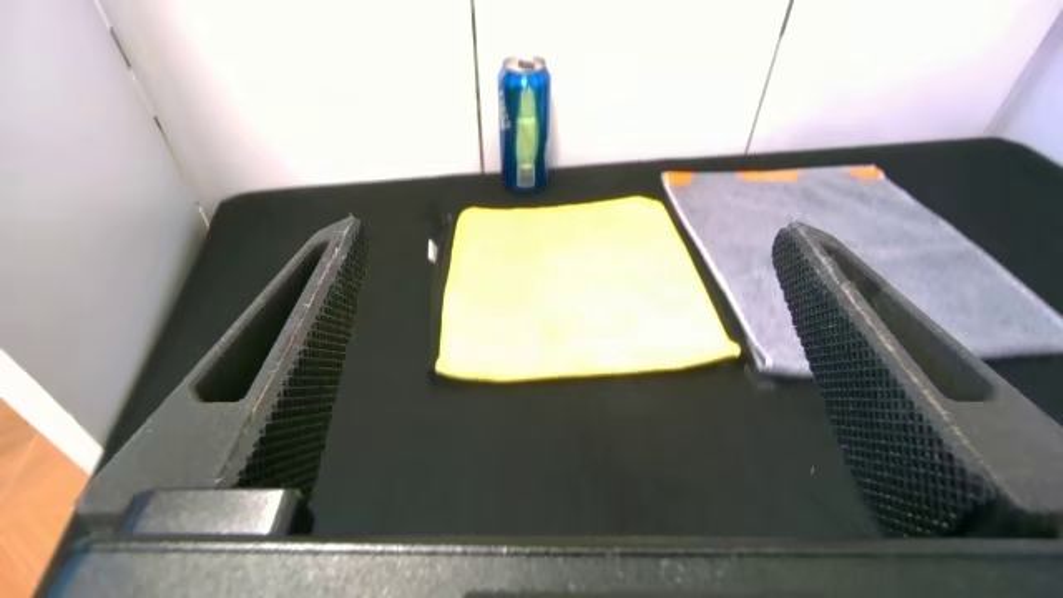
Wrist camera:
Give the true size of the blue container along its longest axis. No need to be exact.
0.17 metres
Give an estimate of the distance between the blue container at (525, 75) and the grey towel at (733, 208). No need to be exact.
0.33 metres
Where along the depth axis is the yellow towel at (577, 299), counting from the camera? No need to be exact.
0.59 metres
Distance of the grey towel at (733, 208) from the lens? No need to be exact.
0.72 metres
